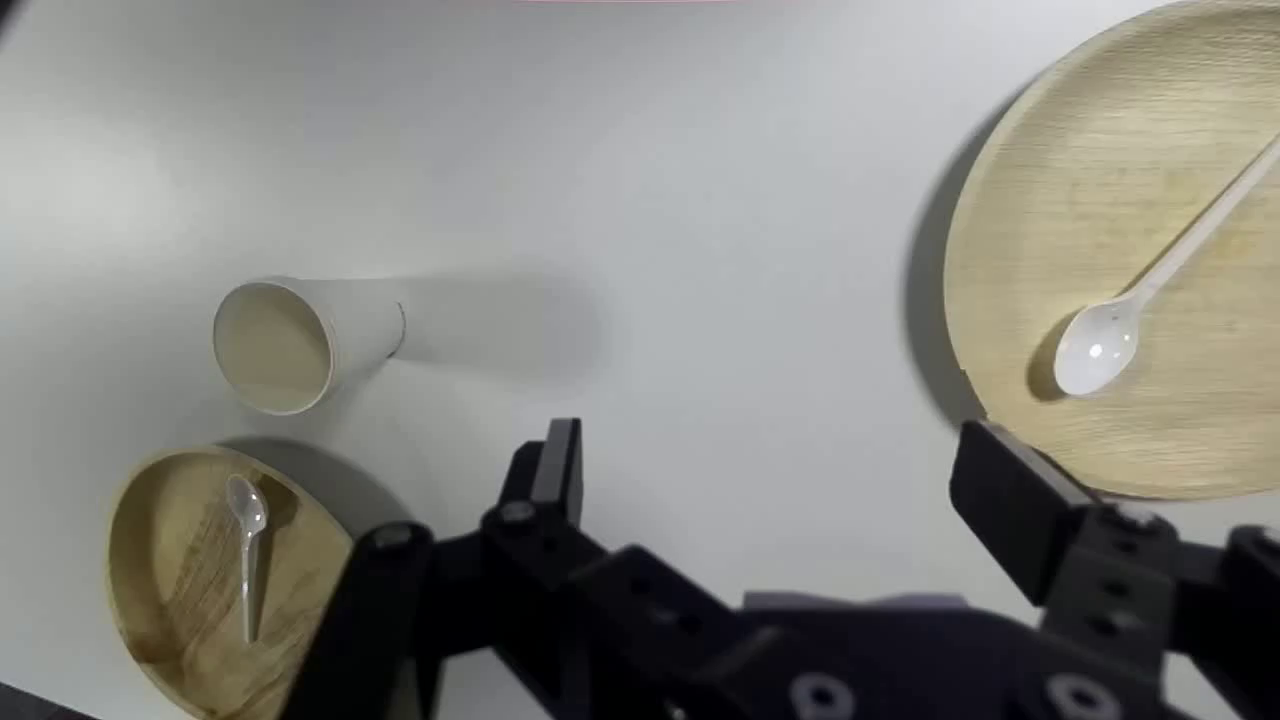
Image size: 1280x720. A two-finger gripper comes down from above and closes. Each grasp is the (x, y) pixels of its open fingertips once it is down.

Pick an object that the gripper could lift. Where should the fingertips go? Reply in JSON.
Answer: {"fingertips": [[291, 261], [344, 404]]}

